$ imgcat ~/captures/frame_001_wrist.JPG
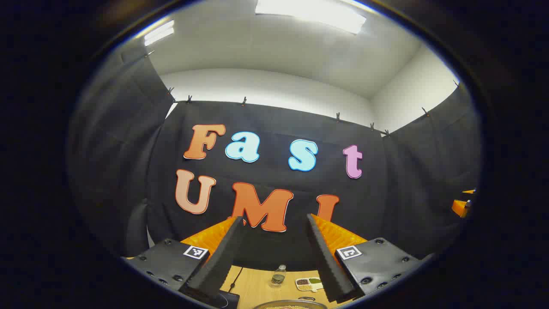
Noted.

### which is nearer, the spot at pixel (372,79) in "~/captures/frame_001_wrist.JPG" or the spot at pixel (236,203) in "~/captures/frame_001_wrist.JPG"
the spot at pixel (236,203) in "~/captures/frame_001_wrist.JPG"

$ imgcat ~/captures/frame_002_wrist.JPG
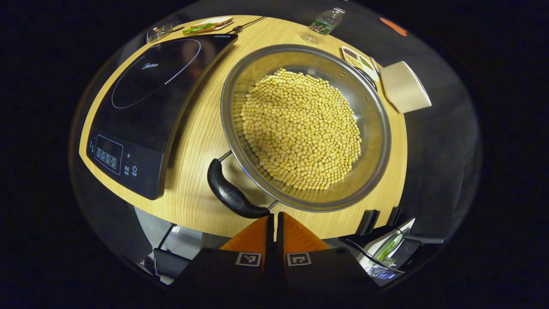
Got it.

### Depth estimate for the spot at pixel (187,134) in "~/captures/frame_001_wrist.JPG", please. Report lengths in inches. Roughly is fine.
approx. 34 inches

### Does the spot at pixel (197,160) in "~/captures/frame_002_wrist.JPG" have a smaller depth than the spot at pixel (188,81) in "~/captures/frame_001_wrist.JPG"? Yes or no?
yes

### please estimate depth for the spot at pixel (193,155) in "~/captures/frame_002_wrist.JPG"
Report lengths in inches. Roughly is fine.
approx. 7 inches

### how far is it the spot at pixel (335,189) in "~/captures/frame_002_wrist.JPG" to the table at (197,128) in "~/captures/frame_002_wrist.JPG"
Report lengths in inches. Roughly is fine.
approx. 9 inches

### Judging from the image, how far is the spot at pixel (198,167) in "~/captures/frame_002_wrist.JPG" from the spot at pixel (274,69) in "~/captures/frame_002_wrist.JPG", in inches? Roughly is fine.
approx. 8 inches

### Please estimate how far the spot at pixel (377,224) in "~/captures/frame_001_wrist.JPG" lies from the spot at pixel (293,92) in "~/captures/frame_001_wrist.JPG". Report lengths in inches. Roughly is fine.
approx. 78 inches

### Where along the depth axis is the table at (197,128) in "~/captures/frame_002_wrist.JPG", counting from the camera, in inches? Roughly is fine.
approx. 7 inches

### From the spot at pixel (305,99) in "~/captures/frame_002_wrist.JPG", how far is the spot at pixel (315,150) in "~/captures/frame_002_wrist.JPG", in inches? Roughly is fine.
approx. 4 inches

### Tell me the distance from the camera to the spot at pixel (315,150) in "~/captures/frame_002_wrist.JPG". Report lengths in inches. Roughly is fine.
approx. 8 inches

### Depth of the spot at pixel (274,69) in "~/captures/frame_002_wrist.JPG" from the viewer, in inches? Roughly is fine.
approx. 7 inches

